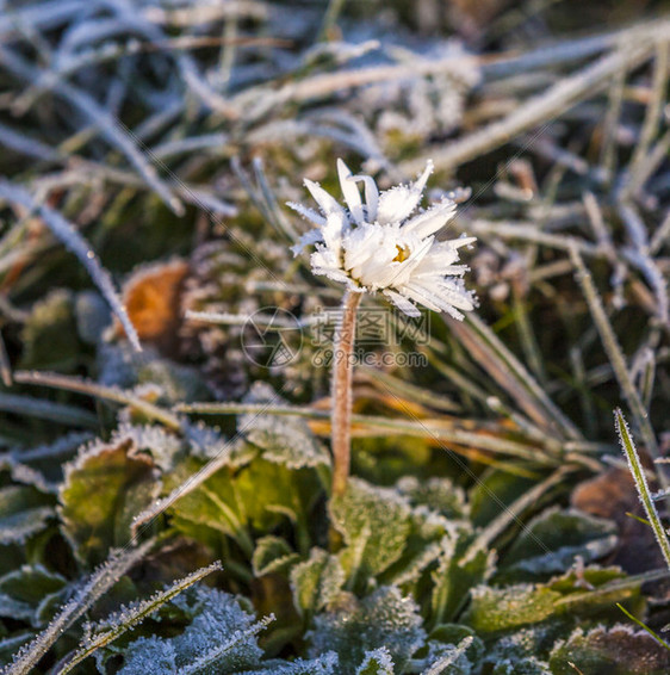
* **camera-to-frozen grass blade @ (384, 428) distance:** 12 centimeters
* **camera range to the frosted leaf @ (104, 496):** 11 centimeters
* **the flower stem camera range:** 11 centimeters
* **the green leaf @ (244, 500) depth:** 12 centimeters
